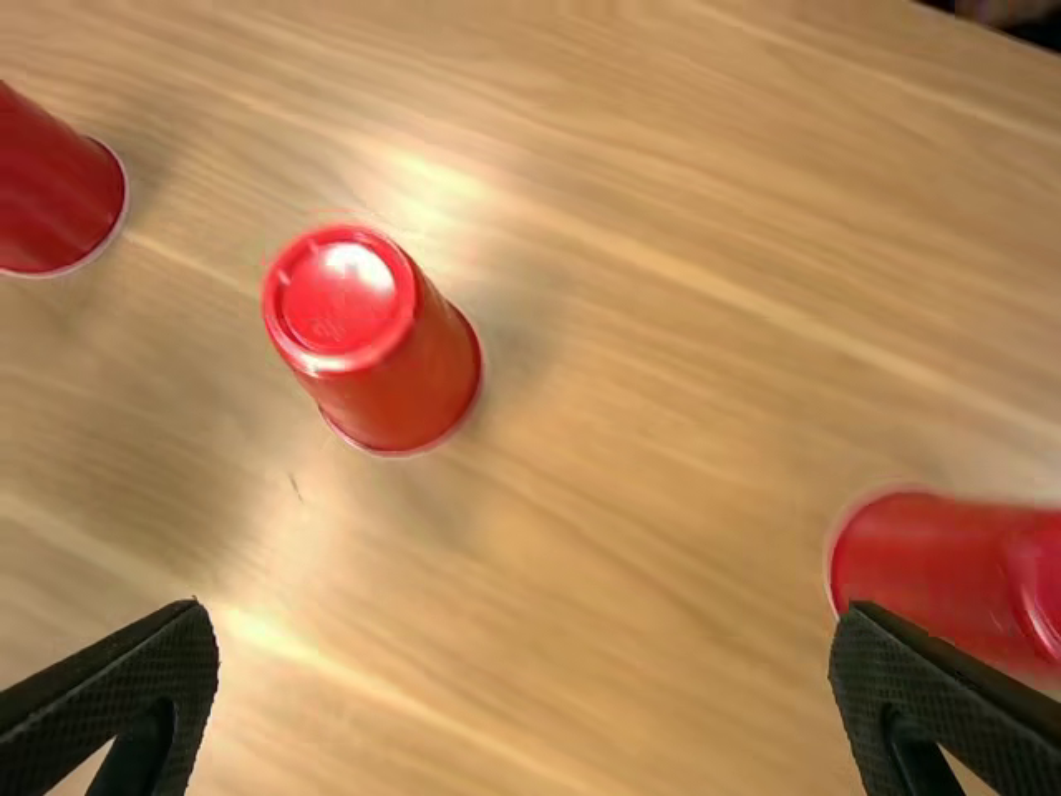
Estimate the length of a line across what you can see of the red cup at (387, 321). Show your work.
Actual span ≈ 6.7 cm
Endpoints: (310, 392), (430, 283)
Span in pixels = sqrt((430 - 310)^2 + (392 - 283)^2) = 162 px
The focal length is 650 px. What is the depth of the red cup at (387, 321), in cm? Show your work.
Distance from the camera = focal length * actual span / span in pixels = 650 * 6.7 / 162 = 26.9 cm
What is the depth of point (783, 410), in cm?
35.1
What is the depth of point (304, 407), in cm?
35.6
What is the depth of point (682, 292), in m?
0.365
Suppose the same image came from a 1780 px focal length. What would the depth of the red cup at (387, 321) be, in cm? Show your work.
Distance from the camera = focal length * actual span / span in pixels = 1780 * 6.7 / 162 = 73.6 cm
